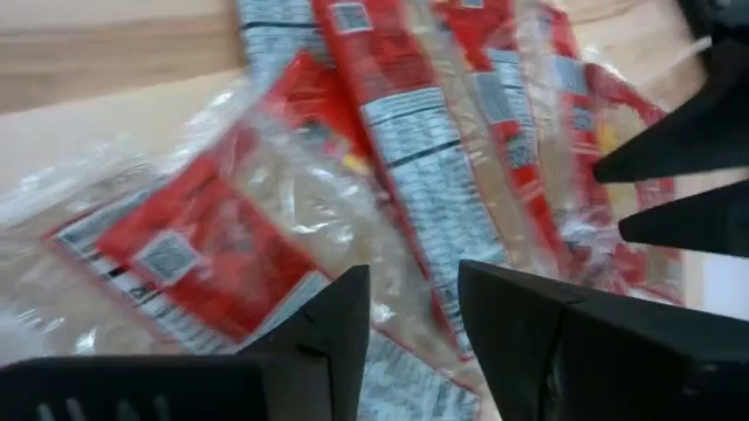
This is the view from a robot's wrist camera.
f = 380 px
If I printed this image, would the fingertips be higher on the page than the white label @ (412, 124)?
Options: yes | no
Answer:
no
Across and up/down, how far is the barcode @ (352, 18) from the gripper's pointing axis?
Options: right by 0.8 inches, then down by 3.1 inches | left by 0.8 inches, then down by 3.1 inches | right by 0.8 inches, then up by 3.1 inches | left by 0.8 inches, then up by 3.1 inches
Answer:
left by 0.8 inches, then up by 3.1 inches
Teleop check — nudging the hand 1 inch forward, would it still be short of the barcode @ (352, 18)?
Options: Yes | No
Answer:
Yes
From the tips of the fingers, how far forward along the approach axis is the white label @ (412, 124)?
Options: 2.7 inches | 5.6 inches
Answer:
2.7 inches
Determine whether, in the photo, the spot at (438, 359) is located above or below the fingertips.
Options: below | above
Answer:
below
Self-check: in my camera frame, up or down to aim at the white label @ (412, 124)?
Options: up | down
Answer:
up
